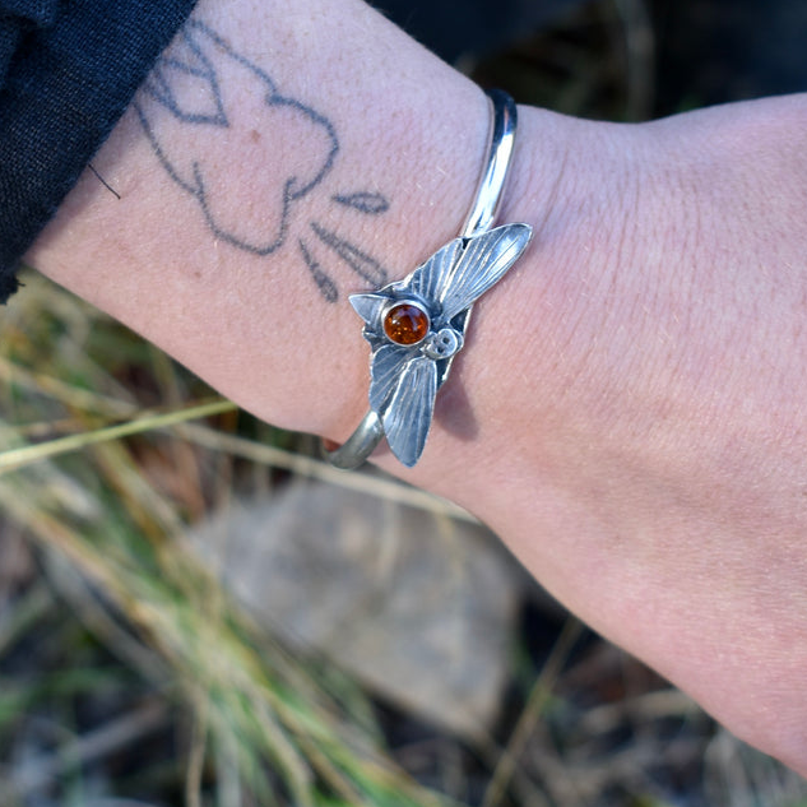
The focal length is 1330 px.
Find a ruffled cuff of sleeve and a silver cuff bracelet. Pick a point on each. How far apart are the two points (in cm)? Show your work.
Ruffled cuff of sleeve: pixel (88, 59), depth ≈ 20.3 cm
Silver cuff bracelet: pixel (432, 314), depth ≈ 21.5 cm
Offset across the image ≈ 6.6 cm
Depth offset = 21.5 - 20.3 = 1.2 cm
Total distance = √(offset across the image² + depth offset²) = √(6.6² + 1.2²) = 6.7 cm
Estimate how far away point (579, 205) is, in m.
0.225
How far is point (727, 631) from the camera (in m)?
0.234
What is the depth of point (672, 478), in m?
0.225
